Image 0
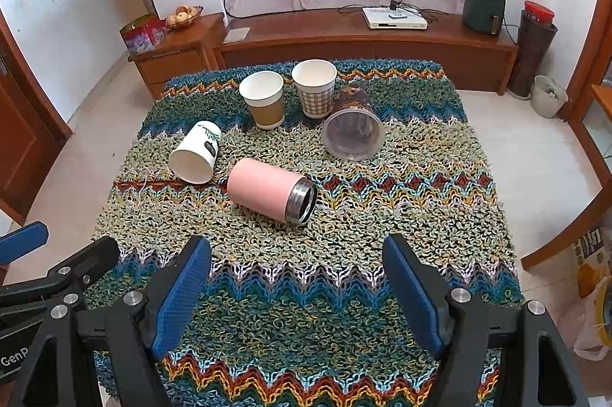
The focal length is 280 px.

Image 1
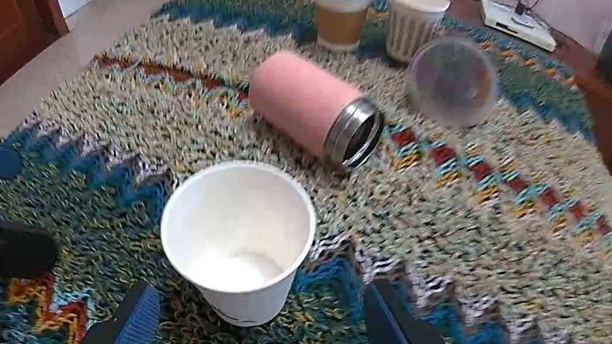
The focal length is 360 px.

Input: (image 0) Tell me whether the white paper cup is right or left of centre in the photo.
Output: left
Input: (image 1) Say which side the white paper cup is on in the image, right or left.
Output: right
